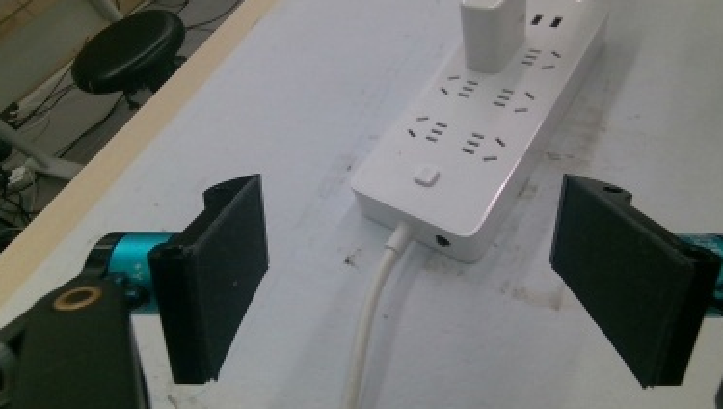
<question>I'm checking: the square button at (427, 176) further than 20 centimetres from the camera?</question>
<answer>yes</answer>
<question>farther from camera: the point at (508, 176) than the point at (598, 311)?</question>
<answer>yes</answer>
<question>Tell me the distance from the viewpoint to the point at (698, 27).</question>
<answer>29.1 centimetres</answer>
